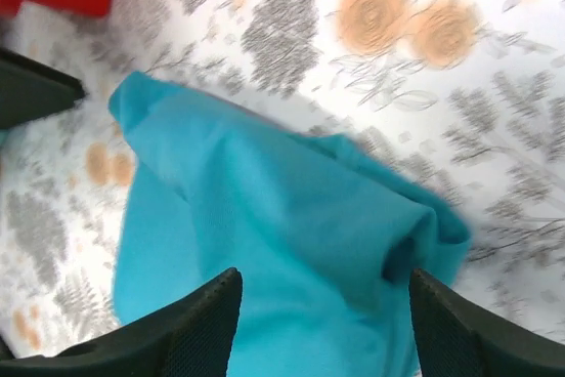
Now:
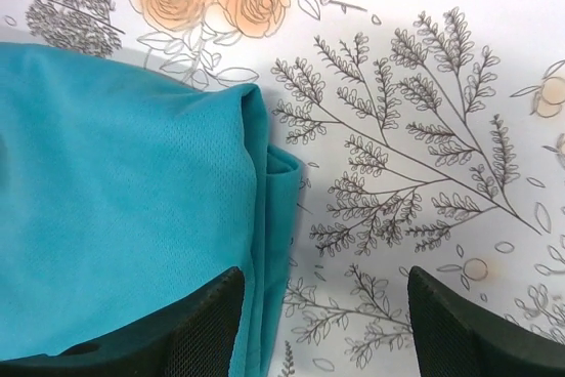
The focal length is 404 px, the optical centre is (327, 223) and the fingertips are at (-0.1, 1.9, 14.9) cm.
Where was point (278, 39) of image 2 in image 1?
[459, 72]
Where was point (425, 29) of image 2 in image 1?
out of view
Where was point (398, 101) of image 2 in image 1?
out of view
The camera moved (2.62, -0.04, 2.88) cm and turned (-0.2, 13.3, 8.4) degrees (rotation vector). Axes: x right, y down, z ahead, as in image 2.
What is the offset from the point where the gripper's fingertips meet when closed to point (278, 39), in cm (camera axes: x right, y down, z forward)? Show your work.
Same point in image 1: (459, 72)
Lens distortion: small
Corrected for the turn = (459, 72) rotated by (0.2, -13.3, -8.4) degrees = (339, 66)
Disparity in x = 339 - 278 = 61 px
Pixels from centre = 339 - 327 = 12 px
Depth = (focal length × move right - pixels from centre × move ahead) / disparity = (404 × 2.62 - 12 × 2.88) / 61 = (1058.48 - 34.56) / 61 = 1023.92 / 61 = 16.8 cm
Right of the camera = (x - centre x) × depth / focal length = (278 - 327) × 16.8 / 404 = -2.0 cm
Down from the camera = (y - centre y) × depth / focal length = (39 - 223) × 16.8 / 404 = -7.7 cm
From the fingertips = (right, down, depth) - fingertips = (-2.0, -7.7, 16.8) - (-0.1, 1.9, 14.9) = (-1.9, -9.6, 1.9) cm
Is that point where the fingertips would close? no
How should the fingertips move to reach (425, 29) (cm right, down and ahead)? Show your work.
Same point in image 1: out of view, so can't triangulate
Depth by eye ≈ 14.5 cm
Right of the camera = (x - centre x) × depth / focal length = (425 - 327) × 14.5 / 404 = 3.5 cm
Down from the camera = (y - centre y) × depth / focal length = (29 - 223) × 14.5 / 404 = -7.0 cm
From the fingertips = (right, down, depth) - fingertips = (3.5, -7.0, 14.5) - (-0.1, 1.9, 14.9) = (3.6, -8.9, -0.4) cm
Is that point where the fingertips would close? no
